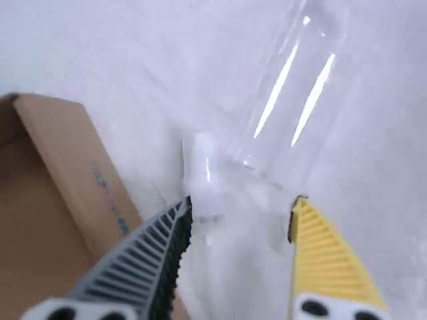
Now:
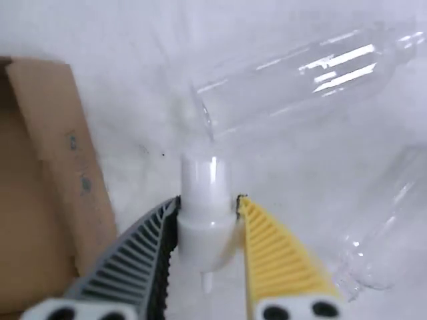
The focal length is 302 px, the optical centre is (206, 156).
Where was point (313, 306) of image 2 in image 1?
on the gripper
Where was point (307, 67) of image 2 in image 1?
moved
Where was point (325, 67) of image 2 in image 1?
moved
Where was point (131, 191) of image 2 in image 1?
hidden
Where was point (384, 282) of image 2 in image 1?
out of view
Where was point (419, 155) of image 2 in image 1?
out of view
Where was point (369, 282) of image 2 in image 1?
out of view
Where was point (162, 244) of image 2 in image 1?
on the gripper
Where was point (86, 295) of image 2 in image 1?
on the gripper
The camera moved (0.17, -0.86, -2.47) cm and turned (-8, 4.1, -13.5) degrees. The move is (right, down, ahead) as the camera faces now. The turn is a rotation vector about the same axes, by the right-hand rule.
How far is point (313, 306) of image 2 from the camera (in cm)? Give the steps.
Same point in image 1: it moves with the camera, so can't triangulate
Depth: about 7.5 cm
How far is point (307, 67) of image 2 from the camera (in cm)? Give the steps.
Same point in image 1: it moved, so can't triangulate
Depth: about 17.7 cm
